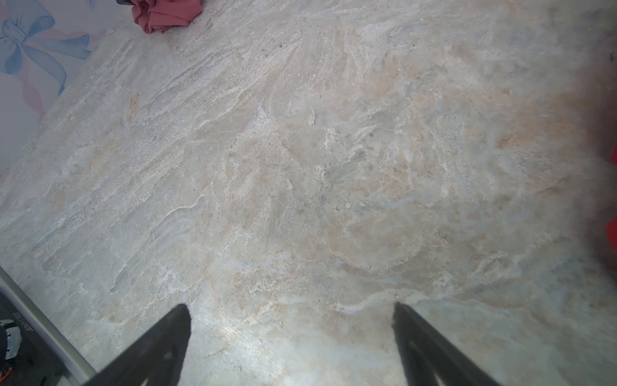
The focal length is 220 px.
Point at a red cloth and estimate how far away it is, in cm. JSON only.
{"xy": [157, 15], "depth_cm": 39.4}
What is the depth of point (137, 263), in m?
0.285
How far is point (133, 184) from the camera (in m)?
0.325
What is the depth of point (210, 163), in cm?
30.6
